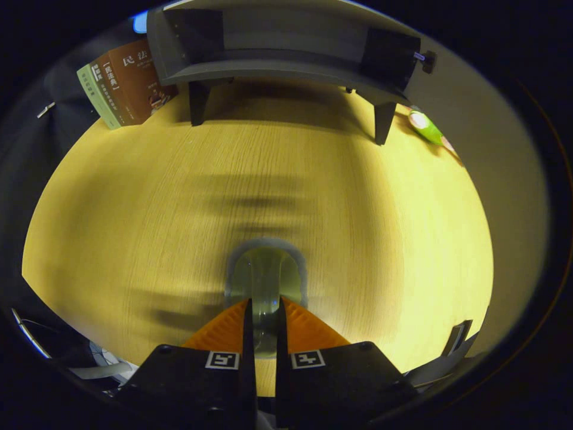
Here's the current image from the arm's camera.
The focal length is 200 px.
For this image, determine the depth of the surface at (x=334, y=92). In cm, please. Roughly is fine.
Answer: Estimated at 37 cm.
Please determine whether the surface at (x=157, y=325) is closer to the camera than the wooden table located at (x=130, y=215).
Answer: Yep.
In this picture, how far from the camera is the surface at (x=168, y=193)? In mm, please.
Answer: About 217 mm.
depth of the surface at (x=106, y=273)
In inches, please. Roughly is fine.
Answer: 6 in or so.
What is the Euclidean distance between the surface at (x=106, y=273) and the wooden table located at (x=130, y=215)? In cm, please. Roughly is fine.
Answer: It comes to 10 cm.
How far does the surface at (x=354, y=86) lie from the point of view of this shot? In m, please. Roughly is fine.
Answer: 0.20 m or so.
